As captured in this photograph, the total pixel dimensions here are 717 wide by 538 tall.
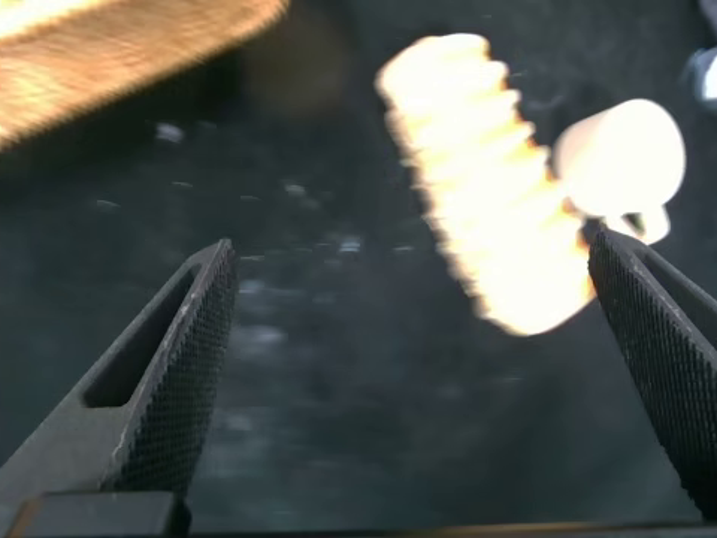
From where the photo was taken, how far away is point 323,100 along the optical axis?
225 mm

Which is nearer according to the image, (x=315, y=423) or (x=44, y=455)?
(x=44, y=455)

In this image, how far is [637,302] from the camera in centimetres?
9.7

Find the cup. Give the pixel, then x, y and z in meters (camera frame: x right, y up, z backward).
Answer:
(623,150), at (0.134, 0.060, -0.237)

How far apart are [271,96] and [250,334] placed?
0.106m

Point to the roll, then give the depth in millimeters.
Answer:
[487, 178], 215 millimeters

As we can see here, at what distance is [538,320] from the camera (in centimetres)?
22.5

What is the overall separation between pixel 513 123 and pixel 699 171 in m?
0.170

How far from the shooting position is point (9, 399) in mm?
181

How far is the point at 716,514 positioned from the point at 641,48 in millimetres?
302

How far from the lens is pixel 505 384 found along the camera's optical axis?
0.250 metres

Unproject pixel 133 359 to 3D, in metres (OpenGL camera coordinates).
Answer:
(-0.039, -0.016, -0.086)

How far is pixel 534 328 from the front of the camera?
0.225 m

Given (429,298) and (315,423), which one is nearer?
(315,423)

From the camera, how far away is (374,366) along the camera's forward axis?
8.95 inches

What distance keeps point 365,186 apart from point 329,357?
82mm

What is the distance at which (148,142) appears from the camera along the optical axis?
0.200 m

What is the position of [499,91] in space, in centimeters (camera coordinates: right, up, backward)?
(6.5, 8.1, -21.9)

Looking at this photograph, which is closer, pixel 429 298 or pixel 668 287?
pixel 668 287
